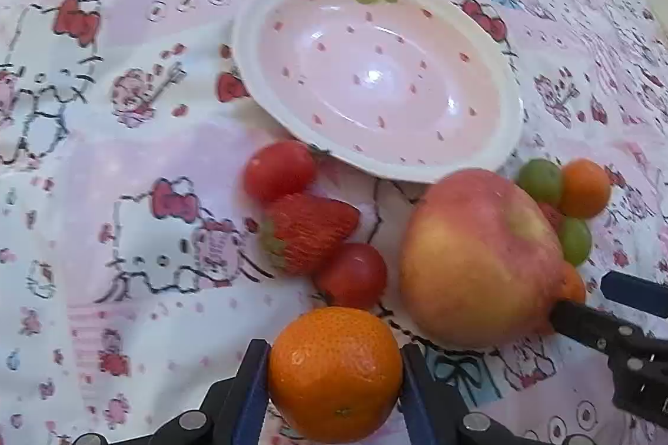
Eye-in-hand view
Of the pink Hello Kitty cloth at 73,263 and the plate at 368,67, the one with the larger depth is the plate.
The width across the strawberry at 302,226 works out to 4 cm.
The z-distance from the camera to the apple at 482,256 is 13 cm.
